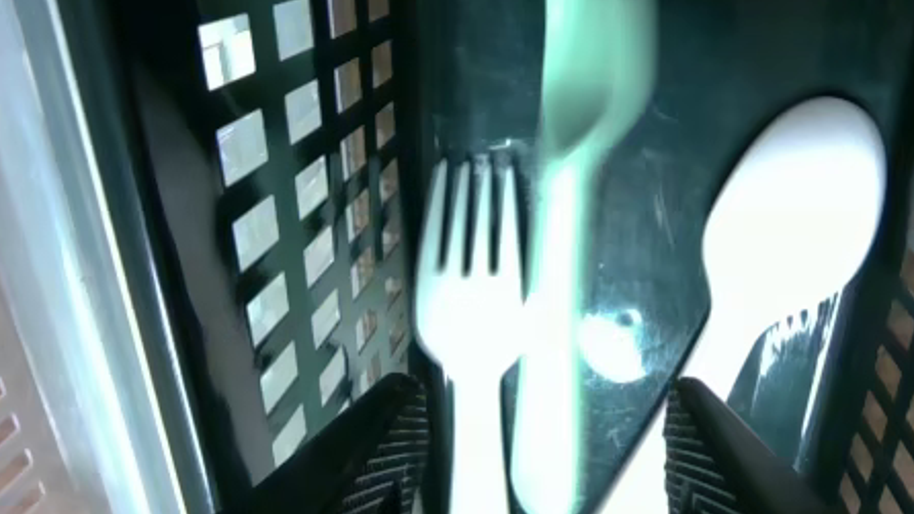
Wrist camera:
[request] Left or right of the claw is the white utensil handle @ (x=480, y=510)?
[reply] Left, that's it.
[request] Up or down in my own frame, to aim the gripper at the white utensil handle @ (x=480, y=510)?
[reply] Go down.
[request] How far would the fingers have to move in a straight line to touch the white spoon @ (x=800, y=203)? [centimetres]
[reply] I'd put it at 7.9 centimetres.
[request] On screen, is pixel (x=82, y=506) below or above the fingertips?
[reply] Pixel (x=82, y=506) appears below the fingertips in the picture.
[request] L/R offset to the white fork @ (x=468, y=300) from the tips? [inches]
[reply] It comes to 0.7 inches to the left.
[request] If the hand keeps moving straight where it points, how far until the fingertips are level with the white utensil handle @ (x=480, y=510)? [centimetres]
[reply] 5.5 centimetres.
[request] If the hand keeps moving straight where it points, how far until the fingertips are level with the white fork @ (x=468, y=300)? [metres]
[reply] Roughly 0.058 metres ahead of the tips.
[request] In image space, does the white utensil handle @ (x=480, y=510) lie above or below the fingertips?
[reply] In the picture, the white utensil handle @ (x=480, y=510) is below the fingertips.
